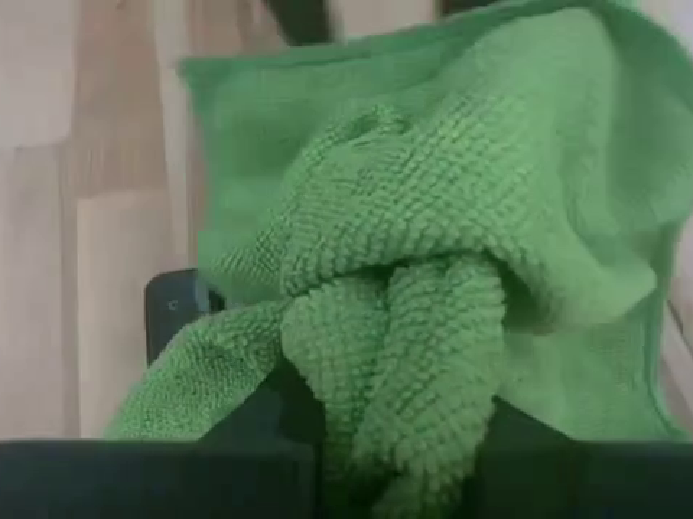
- lens-to-point at (393, 488) distance: 67 mm
- camera depth of the point at (337, 203): 85 mm
- closest to lens, the point at (121, 163) or the point at (192, 410): The point at (192, 410)
- Distance (the point at (393, 488), the point at (507, 45)): 86 mm
- the point at (507, 45) depth from viewpoint: 97 mm
- viewer distance to the point at (666, 375): 187 mm
